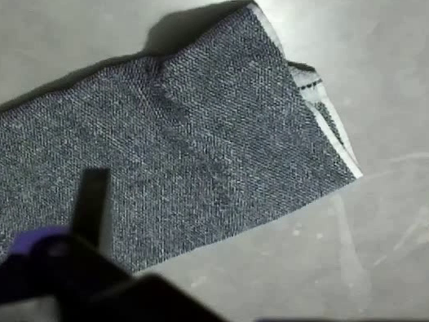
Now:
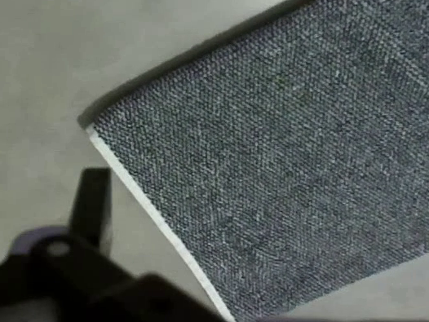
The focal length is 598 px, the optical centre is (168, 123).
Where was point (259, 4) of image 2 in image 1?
[10, 94]
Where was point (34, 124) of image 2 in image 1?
out of view
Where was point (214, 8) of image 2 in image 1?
out of view
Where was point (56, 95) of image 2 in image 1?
out of view
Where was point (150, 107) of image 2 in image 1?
out of view
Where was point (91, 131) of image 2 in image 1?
out of view
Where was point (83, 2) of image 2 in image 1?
out of view
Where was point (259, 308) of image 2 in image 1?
hidden
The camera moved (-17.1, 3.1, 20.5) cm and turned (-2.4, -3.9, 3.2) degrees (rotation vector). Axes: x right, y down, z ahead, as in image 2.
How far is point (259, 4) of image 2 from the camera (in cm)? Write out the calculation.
Match in image 1: (10, 94)
Lens distortion: small
Corrected for the turn = (10, 94) rotated by (2.4, 3.9, -3.2) degrees = (50, 77)
Disparity in x = 50 - 259 = -209 px
Pixels from centre = 50 - 168 = -118 px
Depth = (focal length * move right - pixels from centre * move ahead) / disparity = (598 * (-17.1) - (-118) * 20.5) / (-209) = (-10225.8 - (-2419)) / (-209) = -7806.8 / (-209) = 37.4 cm
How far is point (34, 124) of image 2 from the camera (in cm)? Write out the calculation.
Match in image 1: out of view, so can't triangulate
Estimated depth ≈ 41.7 cm
